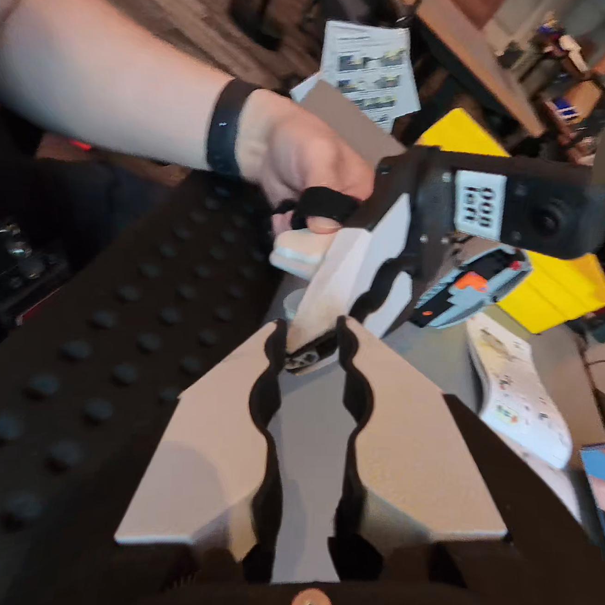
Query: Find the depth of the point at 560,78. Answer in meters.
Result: I'd say 5.258 m.
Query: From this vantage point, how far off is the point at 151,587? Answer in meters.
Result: Looks like 0.052 m.
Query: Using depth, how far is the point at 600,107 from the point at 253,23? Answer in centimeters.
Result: It comes to 345.4 cm.
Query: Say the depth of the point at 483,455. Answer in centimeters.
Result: It's about 7.2 cm away.
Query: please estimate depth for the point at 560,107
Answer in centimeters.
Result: It's 422.6 cm away.
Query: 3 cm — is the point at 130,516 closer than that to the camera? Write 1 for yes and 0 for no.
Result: 0
